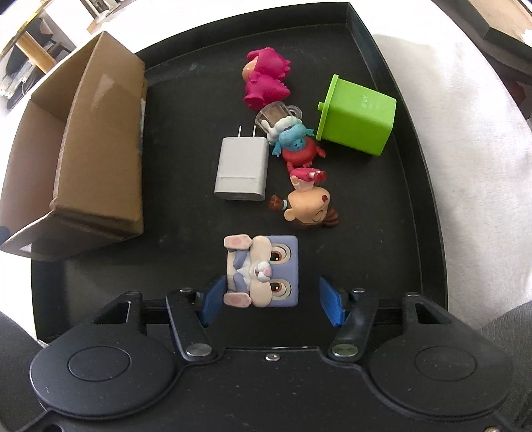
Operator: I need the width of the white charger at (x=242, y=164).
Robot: 0.037 m.
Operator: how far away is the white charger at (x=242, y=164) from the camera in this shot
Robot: 0.178 m.
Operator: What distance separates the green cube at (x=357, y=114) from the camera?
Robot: 0.144 m.
